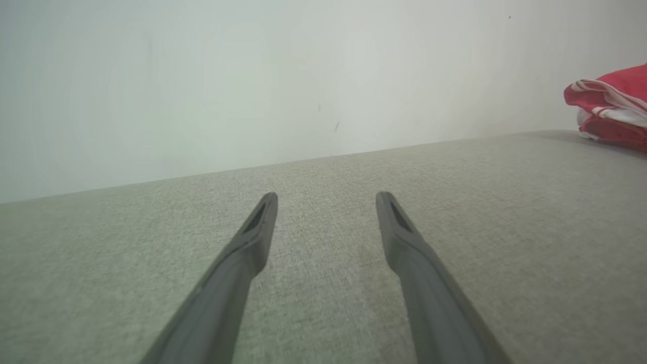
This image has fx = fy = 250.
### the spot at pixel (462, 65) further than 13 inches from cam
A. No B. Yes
B. Yes

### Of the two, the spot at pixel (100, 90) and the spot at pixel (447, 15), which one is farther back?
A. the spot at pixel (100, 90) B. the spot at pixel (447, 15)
B. the spot at pixel (447, 15)

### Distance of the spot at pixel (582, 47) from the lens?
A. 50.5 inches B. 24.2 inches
B. 24.2 inches

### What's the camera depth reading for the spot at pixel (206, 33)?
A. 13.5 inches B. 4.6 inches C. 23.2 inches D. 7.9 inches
A. 13.5 inches

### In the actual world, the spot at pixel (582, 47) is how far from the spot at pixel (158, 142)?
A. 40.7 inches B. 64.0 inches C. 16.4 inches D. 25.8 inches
A. 40.7 inches

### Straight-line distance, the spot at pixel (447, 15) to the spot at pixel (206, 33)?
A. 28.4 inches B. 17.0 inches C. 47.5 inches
B. 17.0 inches

